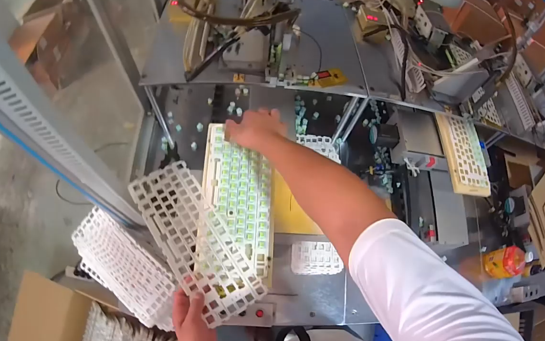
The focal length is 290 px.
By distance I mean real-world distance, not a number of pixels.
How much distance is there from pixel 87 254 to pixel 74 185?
1.094 ft

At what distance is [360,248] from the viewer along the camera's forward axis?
29.2cm

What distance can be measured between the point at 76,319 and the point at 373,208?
97.3cm

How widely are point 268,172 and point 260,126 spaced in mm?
104

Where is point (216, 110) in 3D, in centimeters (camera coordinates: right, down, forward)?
(-17.1, -19.1, 90.0)

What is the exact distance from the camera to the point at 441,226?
74.5cm

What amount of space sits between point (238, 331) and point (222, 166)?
3.114 ft

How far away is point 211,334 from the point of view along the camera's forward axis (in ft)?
1.36

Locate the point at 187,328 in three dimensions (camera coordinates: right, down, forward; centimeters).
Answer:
(-12.8, 24.5, 39.5)

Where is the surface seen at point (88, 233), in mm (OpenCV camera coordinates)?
(-495, 160, 666)

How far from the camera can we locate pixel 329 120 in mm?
945

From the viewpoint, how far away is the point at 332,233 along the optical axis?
35.8 centimetres

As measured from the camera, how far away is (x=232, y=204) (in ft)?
1.85

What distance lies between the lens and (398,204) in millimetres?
841

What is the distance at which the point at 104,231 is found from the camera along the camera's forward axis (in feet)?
2.21

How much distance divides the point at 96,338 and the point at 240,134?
0.80m

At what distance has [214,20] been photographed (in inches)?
14.89
